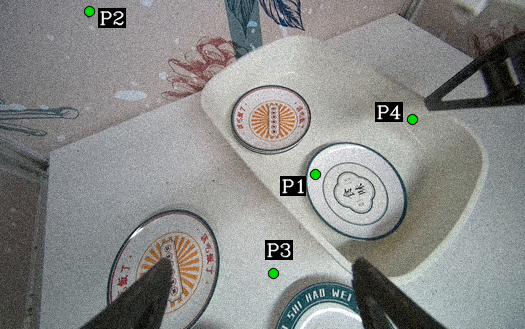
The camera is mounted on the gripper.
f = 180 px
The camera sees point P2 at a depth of 32.4 centimetres.
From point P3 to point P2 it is 52.8 centimetres.
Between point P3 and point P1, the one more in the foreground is point P3.
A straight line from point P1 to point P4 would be 21.7 centimetres long.
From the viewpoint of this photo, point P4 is 36.6 centimetres away.
